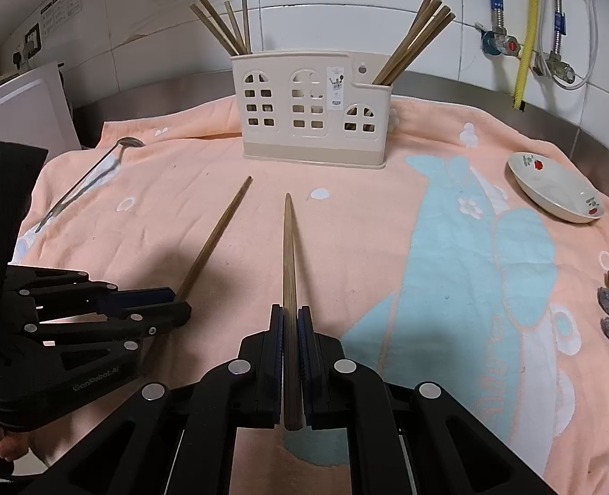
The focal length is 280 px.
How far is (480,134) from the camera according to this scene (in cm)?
36.6

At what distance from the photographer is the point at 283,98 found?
0.288 metres

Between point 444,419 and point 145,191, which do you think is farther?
point 145,191

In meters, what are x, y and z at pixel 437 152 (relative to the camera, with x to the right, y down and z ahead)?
(0.208, -0.146, 0.376)

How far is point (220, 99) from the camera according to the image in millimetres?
396

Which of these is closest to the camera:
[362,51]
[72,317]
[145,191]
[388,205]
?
[72,317]

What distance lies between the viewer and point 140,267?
207 mm

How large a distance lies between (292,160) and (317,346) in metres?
0.288

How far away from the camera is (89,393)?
0.231 ft

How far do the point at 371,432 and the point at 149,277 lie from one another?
204 mm

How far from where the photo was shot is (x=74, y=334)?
3.45 inches

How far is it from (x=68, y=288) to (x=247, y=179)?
0.734 feet

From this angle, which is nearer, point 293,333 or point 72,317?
point 293,333

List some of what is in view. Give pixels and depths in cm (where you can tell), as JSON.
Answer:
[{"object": "holder", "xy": [309, 114], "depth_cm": 29.5}, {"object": "towel", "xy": [377, 225], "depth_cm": 24.5}, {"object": "spoon", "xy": [130, 142], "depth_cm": 37.0}, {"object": "dish", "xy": [556, 185]}]

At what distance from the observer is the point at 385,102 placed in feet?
0.894

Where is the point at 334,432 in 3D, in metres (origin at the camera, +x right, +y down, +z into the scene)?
(0.017, 0.097, 0.121)

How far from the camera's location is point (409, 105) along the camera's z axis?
0.365m
